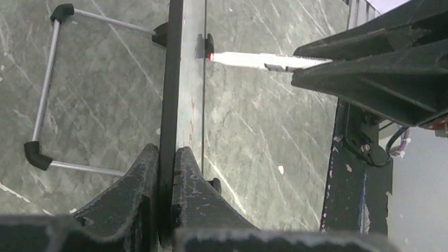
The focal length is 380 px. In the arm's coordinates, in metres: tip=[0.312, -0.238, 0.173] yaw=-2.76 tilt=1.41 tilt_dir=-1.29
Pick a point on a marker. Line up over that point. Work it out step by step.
Marker: at (266, 62)
Where the gripper would land: (58, 224)
Offset right in the image ≈ 0.068 m
Offset up in the image ≈ 0.075 m
Image right, in the arm's axes = (cos(yaw), sin(yaw)) = (cos(-2.76), sin(-2.76)) = (-0.928, -0.372)
Image up, in the arm's axes = (-sin(yaw), cos(yaw)) = (0.372, -0.928)
Move = offset right · image right + offset up · image up = 0.068 · (-0.928, -0.372) + 0.075 · (0.372, -0.928) = (-0.035, -0.095) m
New position = tip + move = (0.312, -0.238) + (-0.035, -0.095) = (0.277, -0.333) m
Distance to move = √((-0.035)² + (-0.095)²) = 0.101 m
Lined up before moving (within 0.02 m)? 0.101 ≥ 0.02, so no
